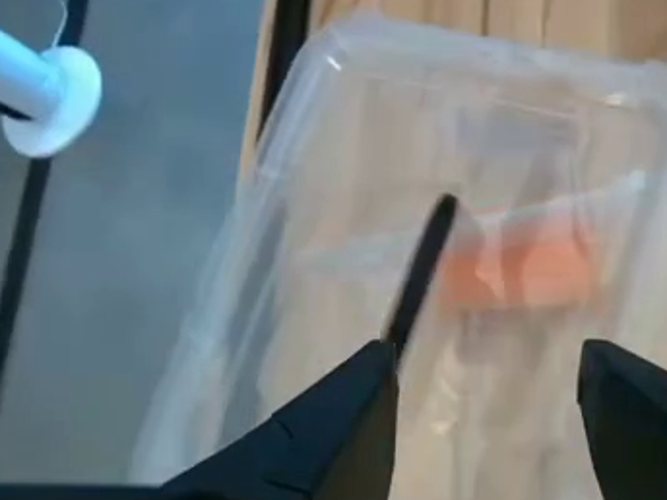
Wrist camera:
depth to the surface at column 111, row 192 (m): 1.51
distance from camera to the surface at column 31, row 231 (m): 1.57
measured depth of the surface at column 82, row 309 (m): 1.45
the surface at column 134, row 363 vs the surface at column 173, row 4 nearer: surface at column 134, row 363
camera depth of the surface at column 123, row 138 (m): 1.54
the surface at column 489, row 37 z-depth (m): 0.43
